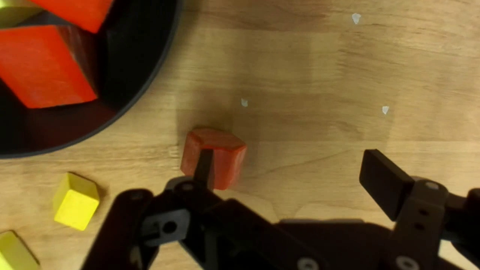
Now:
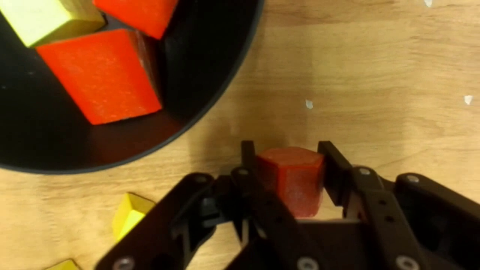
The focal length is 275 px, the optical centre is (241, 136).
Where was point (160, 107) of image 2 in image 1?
[96, 97]
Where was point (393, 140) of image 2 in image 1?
[318, 140]
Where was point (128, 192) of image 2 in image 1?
[68, 172]
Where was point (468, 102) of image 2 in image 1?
[385, 112]
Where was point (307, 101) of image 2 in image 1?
[243, 100]
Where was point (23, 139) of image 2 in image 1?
out of view
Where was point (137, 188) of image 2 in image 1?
[78, 168]
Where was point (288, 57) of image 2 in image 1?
[227, 58]
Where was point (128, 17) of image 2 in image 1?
[62, 11]
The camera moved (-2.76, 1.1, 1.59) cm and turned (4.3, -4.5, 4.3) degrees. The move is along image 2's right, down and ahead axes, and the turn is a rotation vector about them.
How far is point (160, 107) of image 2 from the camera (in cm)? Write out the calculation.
Match in image 1: (96, 97)
Lens distortion: small
Corrected for the turn = (96, 97) rotated by (-4.3, 4.5, -4.3) degrees = (122, 129)
Disparity in x = 122 − 160 = -38 px
Pixels from centre = 122 − 241 = -119 px
Depth = (focal length × move right − pixels from centre × move ahead) / disparity = (275 × (-2.76) − (-119) × 1.59) / (-38) = (-759 − (-189.21)) / (-38) = -569.79 / (-38) = 15.0 cm
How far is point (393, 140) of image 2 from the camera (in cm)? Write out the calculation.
Match in image 1: (318, 140)
Lens distortion: small
Corrected for the turn = (318, 140) rotated by (-4.3, 4.5, -4.3) degrees = (343, 154)
Disparity in x = 343 − 393 = -50 px
Pixels from centre = 343 − 241 = 102 px
Depth = (focal length × move right − pixels from centre × move ahead) / disparity = (275 × (-2.76) − 102 × 1.59) / (-50) = (-759 − 162.18) / (-50) = -921.18 / (-50) = 18.4 cm
